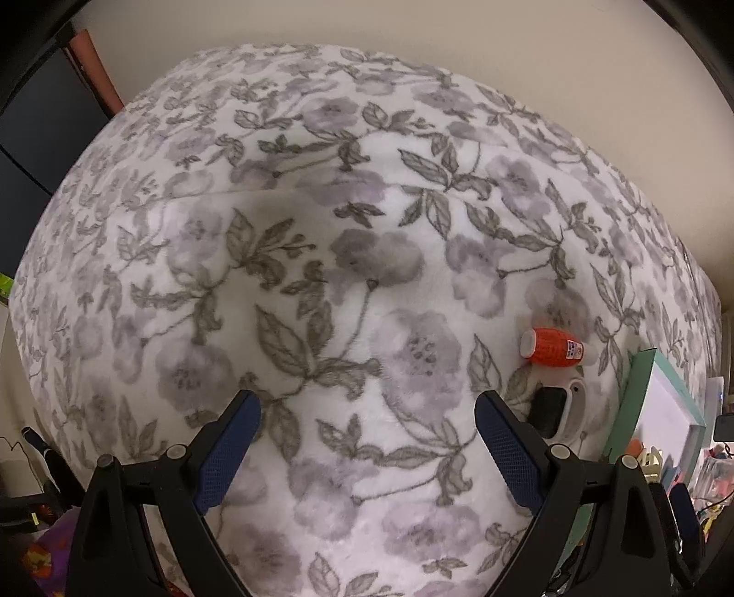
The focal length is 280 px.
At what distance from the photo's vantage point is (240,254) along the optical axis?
200 mm

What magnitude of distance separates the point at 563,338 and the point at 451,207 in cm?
13.4

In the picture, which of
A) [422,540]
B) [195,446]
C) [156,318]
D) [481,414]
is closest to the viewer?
[195,446]

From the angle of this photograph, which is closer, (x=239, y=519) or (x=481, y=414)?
(x=481, y=414)

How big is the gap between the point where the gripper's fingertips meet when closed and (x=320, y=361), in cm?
6.0

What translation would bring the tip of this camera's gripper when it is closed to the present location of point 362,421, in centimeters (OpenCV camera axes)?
(-0.2, 3.4, 4.3)

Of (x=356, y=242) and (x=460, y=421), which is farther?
(x=356, y=242)

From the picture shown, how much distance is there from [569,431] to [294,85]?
0.461 meters

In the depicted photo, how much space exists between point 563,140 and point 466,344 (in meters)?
0.313

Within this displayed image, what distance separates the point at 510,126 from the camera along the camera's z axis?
244 mm

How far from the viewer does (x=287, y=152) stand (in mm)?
227

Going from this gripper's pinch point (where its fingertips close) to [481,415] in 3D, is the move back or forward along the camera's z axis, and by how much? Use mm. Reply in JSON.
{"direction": "back", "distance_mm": 24}

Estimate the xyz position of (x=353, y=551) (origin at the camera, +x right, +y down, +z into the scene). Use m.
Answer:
(-0.008, 0.168, 0.149)

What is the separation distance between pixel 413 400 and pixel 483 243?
13.1 cm

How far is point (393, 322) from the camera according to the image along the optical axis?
0.189m

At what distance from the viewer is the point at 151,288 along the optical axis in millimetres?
193

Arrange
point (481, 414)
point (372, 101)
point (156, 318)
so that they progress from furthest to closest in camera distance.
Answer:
point (372, 101) → point (156, 318) → point (481, 414)

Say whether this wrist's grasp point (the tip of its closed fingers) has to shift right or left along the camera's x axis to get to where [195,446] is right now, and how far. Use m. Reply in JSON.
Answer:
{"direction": "left", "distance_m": 0.053}

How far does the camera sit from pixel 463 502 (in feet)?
0.521

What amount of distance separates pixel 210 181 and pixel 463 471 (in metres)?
0.326

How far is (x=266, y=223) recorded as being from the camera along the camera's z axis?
0.206 m

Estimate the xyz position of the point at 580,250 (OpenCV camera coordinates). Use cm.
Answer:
(20.4, -6.2, 20.5)

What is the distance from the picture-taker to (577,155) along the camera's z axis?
23.8 cm

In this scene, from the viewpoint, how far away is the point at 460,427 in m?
0.173

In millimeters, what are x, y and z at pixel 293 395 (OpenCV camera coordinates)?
(-47, 52, 176)

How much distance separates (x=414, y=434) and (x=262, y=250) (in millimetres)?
172

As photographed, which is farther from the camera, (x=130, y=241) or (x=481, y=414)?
(x=130, y=241)
